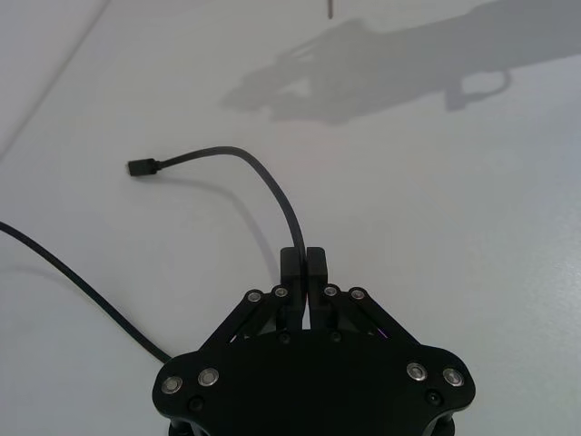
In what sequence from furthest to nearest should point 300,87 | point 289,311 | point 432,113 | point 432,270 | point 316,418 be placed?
1. point 300,87
2. point 432,113
3. point 432,270
4. point 289,311
5. point 316,418

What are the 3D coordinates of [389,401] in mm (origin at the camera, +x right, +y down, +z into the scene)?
(26, 48, 93)

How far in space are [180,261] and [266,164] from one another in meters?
0.10

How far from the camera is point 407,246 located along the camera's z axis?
0.22 meters

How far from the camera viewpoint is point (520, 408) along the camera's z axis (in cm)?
16.7

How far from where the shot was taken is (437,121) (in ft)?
0.85

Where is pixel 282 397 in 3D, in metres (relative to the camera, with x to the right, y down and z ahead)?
(-0.002, 0.047, 0.094)

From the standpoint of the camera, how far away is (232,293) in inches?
9.51

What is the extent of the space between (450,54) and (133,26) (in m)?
0.40

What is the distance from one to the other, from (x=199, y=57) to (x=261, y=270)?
28.1cm

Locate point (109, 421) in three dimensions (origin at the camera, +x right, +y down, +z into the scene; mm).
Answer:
(-109, 122, 215)

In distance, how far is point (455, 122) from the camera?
0.827 feet

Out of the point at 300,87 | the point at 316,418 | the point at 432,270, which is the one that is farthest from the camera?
the point at 300,87

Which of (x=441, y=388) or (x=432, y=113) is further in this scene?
(x=432, y=113)

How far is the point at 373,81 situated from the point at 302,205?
129 mm

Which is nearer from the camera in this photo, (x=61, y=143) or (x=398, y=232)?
(x=398, y=232)

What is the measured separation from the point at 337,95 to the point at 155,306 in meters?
0.22

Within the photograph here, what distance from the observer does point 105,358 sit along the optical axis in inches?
9.32

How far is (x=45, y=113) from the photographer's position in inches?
15.36

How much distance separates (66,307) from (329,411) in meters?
0.25

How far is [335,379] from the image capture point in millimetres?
99

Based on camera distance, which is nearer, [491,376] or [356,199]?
[491,376]

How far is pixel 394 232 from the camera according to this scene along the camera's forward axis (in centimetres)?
23.0
